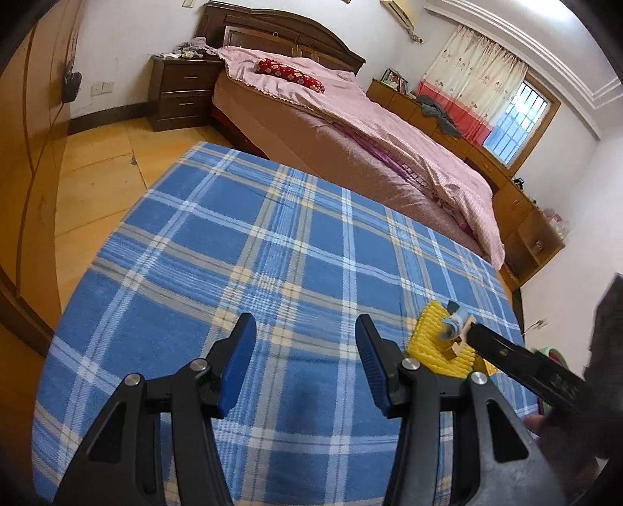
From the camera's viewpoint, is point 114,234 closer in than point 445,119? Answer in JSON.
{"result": true}
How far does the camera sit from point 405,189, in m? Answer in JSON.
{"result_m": 0.794}
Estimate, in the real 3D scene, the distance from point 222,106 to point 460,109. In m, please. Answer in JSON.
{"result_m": 3.004}
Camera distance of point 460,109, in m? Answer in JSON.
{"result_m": 2.299}
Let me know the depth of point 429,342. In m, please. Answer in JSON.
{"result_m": 0.173}
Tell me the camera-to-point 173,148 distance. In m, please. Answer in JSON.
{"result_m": 1.143}
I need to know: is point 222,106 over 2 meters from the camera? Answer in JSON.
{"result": false}
